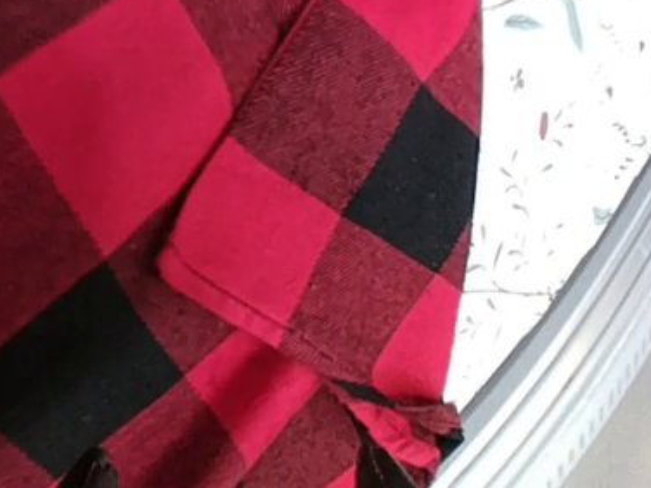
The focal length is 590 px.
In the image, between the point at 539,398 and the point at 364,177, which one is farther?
the point at 539,398

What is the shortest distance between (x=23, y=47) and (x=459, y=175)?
117mm

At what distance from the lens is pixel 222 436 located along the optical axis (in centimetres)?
14.3

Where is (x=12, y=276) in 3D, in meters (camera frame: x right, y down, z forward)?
(-0.058, 0.007, 0.100)

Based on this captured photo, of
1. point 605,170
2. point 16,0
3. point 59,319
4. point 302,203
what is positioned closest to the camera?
point 16,0

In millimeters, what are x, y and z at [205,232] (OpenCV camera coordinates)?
(-25, -2, 122)

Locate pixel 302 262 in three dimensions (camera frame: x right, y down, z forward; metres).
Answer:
(-0.005, 0.004, 0.137)

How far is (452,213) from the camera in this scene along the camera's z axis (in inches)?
6.46

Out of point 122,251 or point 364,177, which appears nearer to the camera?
point 122,251

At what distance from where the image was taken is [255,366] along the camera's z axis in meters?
0.144

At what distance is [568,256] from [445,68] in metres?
0.134

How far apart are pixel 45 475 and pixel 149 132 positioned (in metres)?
0.080

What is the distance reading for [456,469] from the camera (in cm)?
23.4

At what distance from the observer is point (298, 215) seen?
135 millimetres

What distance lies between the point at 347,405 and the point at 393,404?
0.014 m

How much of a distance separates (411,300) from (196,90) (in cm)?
8.4

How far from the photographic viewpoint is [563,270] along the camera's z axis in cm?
24.5

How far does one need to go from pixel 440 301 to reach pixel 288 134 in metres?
0.073

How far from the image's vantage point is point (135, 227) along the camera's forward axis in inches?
4.49

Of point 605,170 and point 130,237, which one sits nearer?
point 130,237

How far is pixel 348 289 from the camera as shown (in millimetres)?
148

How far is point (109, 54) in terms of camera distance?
0.101 meters

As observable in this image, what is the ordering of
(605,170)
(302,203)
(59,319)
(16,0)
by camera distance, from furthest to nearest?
(605,170)
(302,203)
(59,319)
(16,0)
